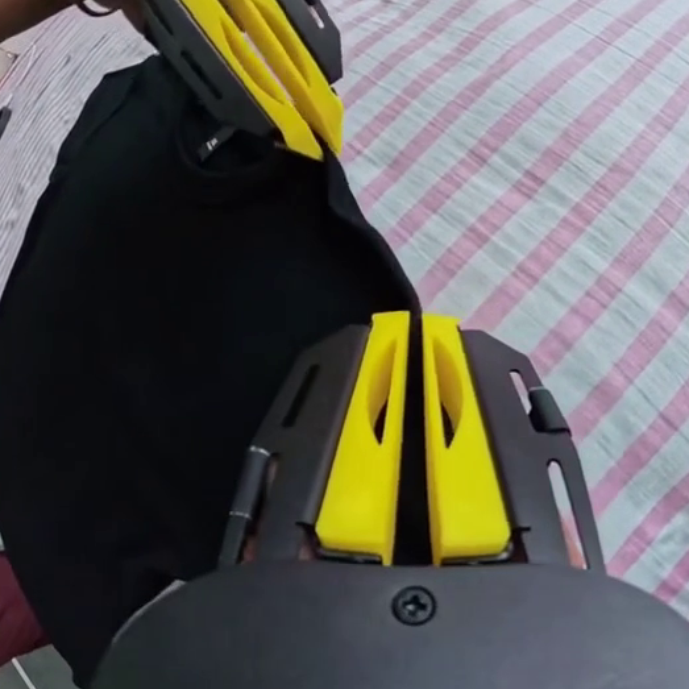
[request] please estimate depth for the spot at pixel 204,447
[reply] 0.296 metres.
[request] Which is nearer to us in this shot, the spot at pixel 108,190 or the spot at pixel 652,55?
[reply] The spot at pixel 652,55.
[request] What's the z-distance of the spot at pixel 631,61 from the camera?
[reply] 0.186 metres.
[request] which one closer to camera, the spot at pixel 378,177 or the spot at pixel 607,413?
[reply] The spot at pixel 607,413.
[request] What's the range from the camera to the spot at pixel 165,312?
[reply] 0.333 metres.
